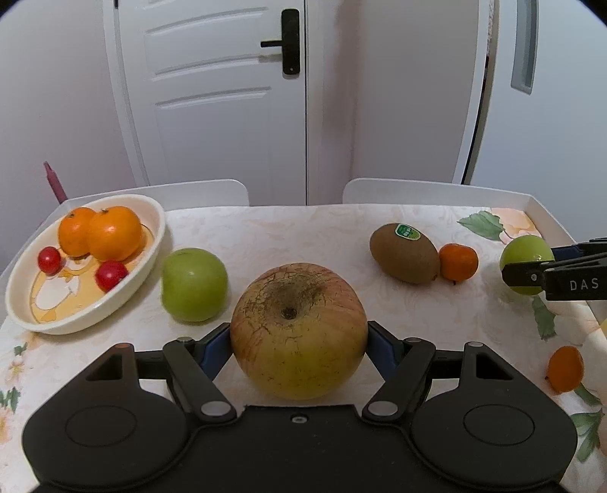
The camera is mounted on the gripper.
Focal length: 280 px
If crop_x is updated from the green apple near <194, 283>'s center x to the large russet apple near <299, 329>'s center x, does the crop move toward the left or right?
Right
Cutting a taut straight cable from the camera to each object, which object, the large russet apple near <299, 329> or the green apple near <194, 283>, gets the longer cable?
The green apple
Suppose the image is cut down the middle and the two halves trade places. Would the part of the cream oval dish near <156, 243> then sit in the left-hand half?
No
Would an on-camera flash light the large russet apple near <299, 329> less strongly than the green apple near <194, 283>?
No
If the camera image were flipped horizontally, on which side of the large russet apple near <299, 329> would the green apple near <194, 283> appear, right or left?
Right
